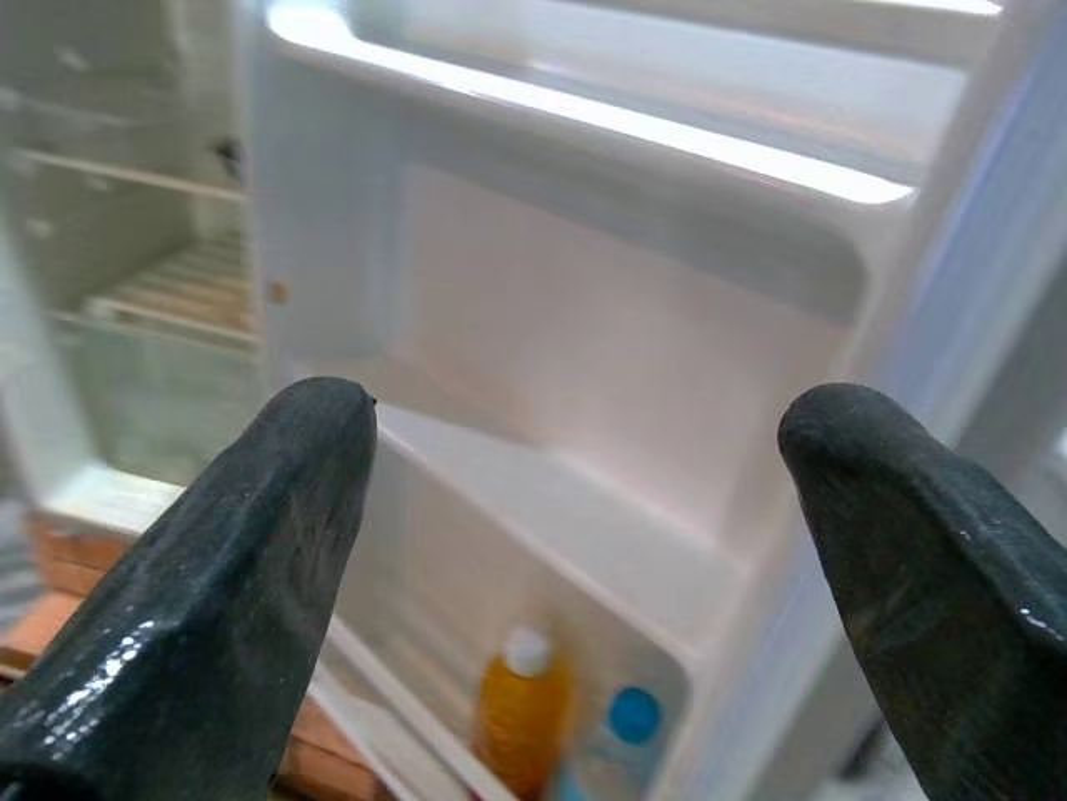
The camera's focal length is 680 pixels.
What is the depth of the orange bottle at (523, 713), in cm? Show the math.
True size ≈ 6.3 cm
Opposite edges: (477, 706), (570, 721)
Size in pixels = √((570 − 477)² + (721 − 706)²) = 94 px
Distance from the camera = focal length × true size ÷ size in pixels = 680 × 6.3 ÷ 94 = 45.6 cm
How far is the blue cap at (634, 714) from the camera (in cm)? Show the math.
True size ≈ 3.0 cm
Opposite edges: (615, 734), (653, 696)
Size in pixels = √((653 − 615)² + (734 − 696)²) = 54 px
Distance from the camera = focal length × true size ÷ size in pixels = 680 × 3.0 ÷ 54 = 37.8 cm
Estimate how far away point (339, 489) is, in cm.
8.7
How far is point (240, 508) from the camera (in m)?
0.07
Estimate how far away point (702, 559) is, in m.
0.33
